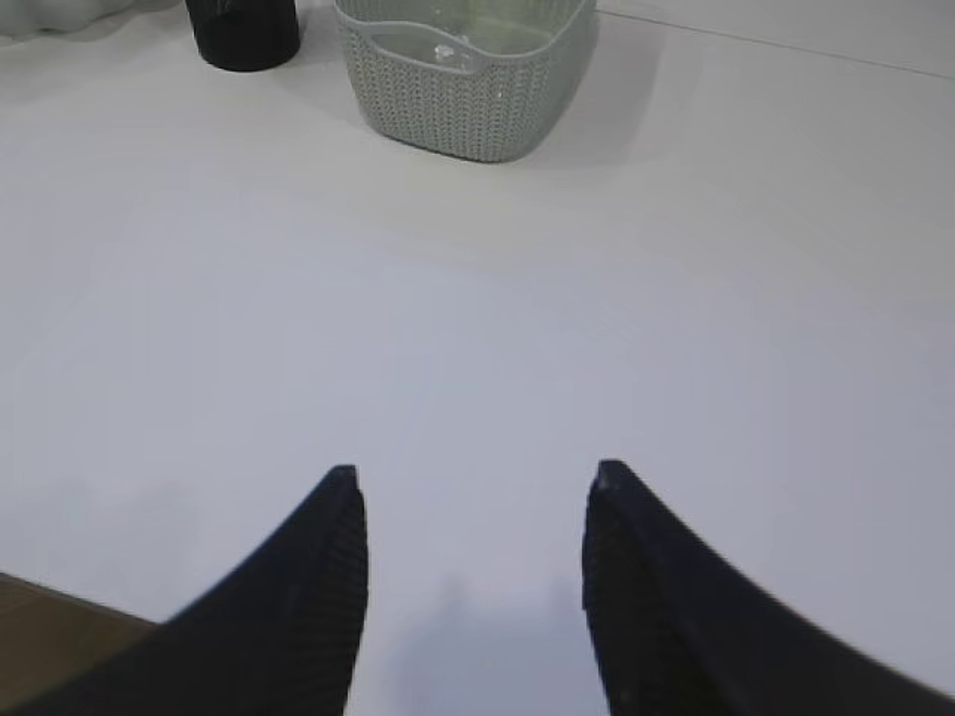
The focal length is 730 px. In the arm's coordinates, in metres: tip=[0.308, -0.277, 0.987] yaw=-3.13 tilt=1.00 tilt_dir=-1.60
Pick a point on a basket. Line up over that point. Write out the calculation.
Basket: pixel (458, 78)
Where the gripper would land: (428, 679)
Offset right in the image ≈ 0.009 m
Offset up in the image ≈ 0.330 m
Image right, in the arm's axes = (cos(yaw), sin(yaw)) = (cos(-3.13), sin(-3.13)) = (-1.000, -0.012)
Image up, in the arm's axes = (-sin(yaw), cos(yaw)) = (0.012, -1.000)
Move = offset right × image right + offset up × image up = 0.009 × (-1.000, -0.012) + 0.330 × (0.012, -1.000) = (-0.005, -0.330) m
Target = tip + move = (0.308, -0.277) + (-0.005, -0.330) = (0.303, -0.607) m
Distance to move = √((-0.005)² + (-0.330)²) = 0.330 m
Lined up before the move (within 0.02 m)? 0.330 ≥ 0.02, so no
